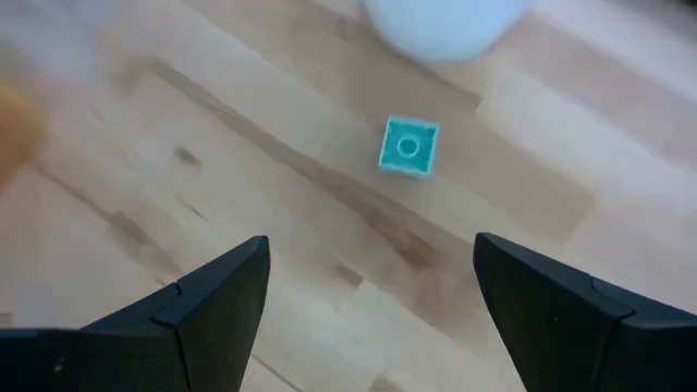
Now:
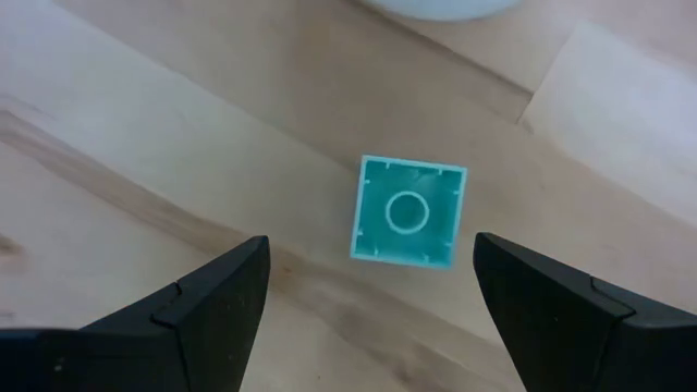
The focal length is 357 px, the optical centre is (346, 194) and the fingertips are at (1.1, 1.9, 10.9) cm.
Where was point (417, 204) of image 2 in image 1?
[413, 143]
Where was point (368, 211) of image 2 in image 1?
[389, 145]
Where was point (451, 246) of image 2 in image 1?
[429, 164]
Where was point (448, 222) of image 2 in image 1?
[428, 152]
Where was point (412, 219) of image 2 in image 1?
[410, 150]
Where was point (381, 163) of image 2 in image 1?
[396, 124]
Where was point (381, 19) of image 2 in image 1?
[403, 60]
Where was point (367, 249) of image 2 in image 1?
[388, 163]
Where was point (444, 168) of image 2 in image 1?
[427, 126]
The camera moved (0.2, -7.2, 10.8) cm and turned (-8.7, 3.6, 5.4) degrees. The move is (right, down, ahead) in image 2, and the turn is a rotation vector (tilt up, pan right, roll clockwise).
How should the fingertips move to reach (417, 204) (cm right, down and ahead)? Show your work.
Same point in image 1: (413, 143)
Lens distortion: small
Corrected for the turn = (413, 143) rotated by (8.7, -3.6, -5.4) degrees = (384, 82)
Shift in y = 82 - 204 = -122 px
Pixels from centre = 82 - 194 = -112 px
Depth = (focal length · move down - pixels from centre · move ahead) / shift = (357 · (-7.2) - (-112) · 10.8) / (-122) = (-2570.4 - (-1209.6)) / (-122) = -1360.8 / (-122) = 11.2 cm
Right of the camera = (x - centre x) · depth / focal length = (417 - 346) · 11.2 / 357 = 2.2 cm
Down from the camera = (y - centre y) · depth / focal length = (204 - 194) · 11.2 / 357 = 0.3 cm
From the fingertips = (right, down, depth) - fingertips = (2.2, 0.3, 11.2) - (1.1, 1.9, 10.9) = (1.1, -1.6, 0.3) cm
Would closing now pinch that exact spot? maybe
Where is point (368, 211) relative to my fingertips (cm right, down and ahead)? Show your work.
Same point in image 1: (389, 145)
Lens distortion: small
Corrected for the turn = (389, 145) rotated by (8.7, -3.6, -5.4) degrees = (360, 86)
Shift in y = 86 - 211 = -125 px
Pixels from centre = 86 - 194 = -108 px
Depth = (focal length · move down - pixels from centre · move ahead) / shift = (357 · (-7.2) - (-108) · 10.8) / (-125) = (-2570.4 - (-1166.4)) / (-125) = -1404 / (-125) = 11.2 cm
Right of the camera = (x - centre x) · depth / focal length = (368 - 346) · 11.2 / 357 = 0.7 cm
Down from the camera = (y - centre y) · depth / focal length = (211 - 194) · 11.2 / 357 = 0.5 cm
From the fingertips = (right, down, depth) - fingertips = (0.7, 0.5, 11.2) - (1.1, 1.9, 10.9) = (-0.4, -1.4, 0.3) cm
Would closing now pinch that exact spot? maybe
